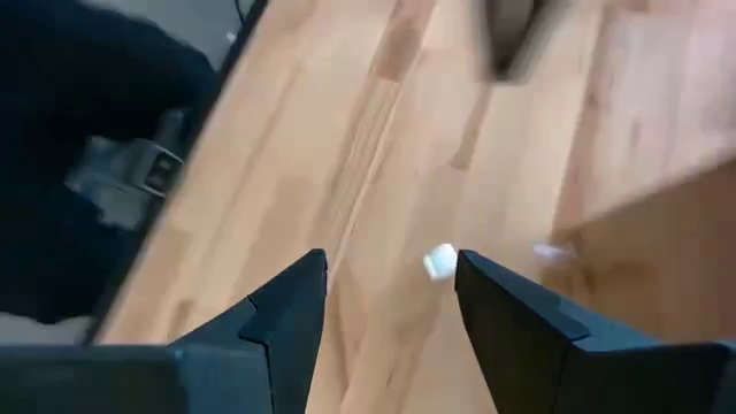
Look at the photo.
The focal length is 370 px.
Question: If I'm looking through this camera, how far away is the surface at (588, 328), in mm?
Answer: Its depth is about 63 mm.

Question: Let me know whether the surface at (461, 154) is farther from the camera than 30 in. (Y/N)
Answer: N

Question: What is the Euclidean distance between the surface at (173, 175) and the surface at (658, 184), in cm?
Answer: That's roughly 46.7 cm.

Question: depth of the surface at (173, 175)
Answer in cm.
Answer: It's roughly 36.7 cm from the lens.

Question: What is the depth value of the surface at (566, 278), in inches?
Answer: Roughly 12.9 in.

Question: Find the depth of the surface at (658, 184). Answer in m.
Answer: 0.345 m from the camera.

